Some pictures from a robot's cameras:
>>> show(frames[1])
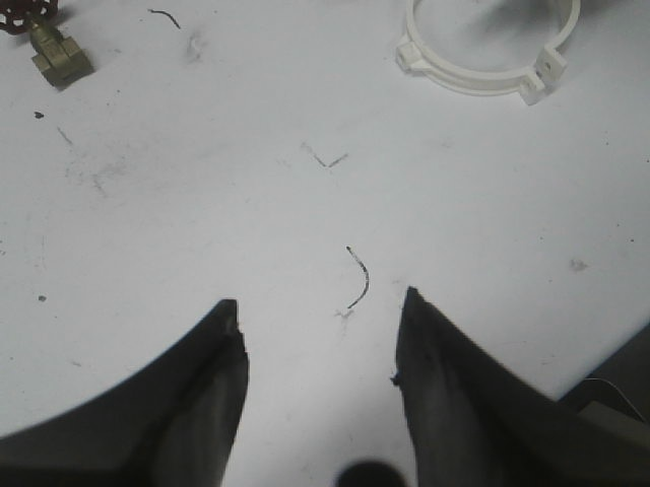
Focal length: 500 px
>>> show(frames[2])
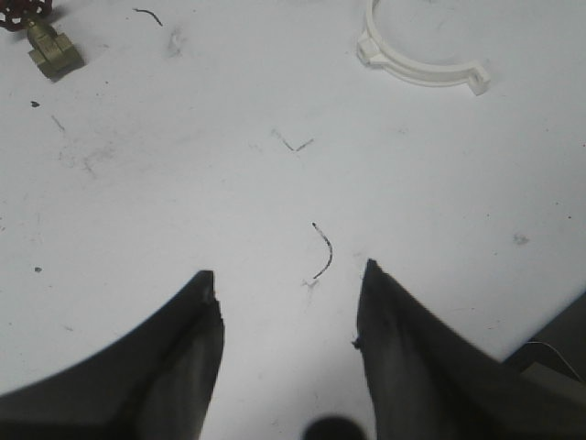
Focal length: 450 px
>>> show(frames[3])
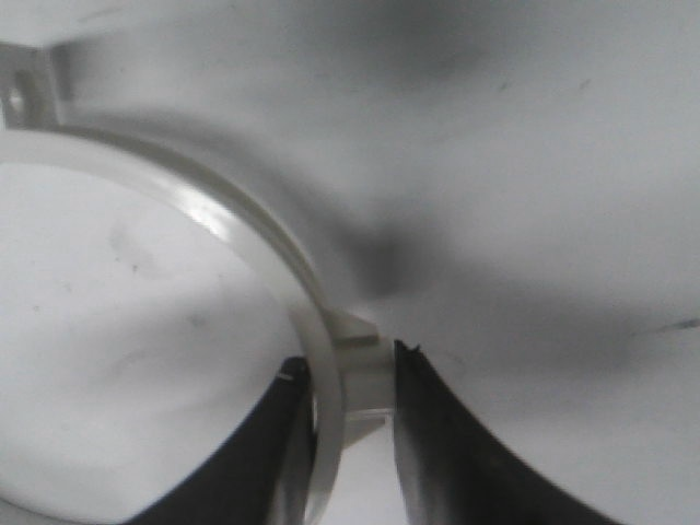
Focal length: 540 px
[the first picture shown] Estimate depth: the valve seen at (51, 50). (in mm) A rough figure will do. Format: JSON {"answer_mm": 374}
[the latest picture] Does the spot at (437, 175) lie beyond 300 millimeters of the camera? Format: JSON {"answer": false}
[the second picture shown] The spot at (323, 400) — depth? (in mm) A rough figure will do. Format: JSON {"answer_mm": 294}
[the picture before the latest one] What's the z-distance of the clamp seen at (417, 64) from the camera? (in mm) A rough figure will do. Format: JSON {"answer_mm": 365}
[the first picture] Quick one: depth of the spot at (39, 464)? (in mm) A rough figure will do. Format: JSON {"answer_mm": 59}
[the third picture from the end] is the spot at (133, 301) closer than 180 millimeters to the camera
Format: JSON {"answer": false}
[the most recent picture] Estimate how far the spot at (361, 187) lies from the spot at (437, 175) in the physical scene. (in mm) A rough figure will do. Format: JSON {"answer_mm": 19}
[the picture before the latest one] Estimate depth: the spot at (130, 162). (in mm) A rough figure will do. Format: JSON {"answer_mm": 361}
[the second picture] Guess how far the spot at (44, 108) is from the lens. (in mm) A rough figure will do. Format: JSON {"answer_mm": 381}
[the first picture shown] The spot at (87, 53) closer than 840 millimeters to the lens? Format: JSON {"answer": true}
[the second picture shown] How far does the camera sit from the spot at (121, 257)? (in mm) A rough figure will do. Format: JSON {"answer_mm": 334}
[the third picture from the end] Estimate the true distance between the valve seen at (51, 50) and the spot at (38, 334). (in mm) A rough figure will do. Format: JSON {"answer_mm": 207}
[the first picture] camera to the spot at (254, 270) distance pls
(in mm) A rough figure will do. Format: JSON {"answer_mm": 334}
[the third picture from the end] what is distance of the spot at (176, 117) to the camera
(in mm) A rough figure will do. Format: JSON {"answer_mm": 377}
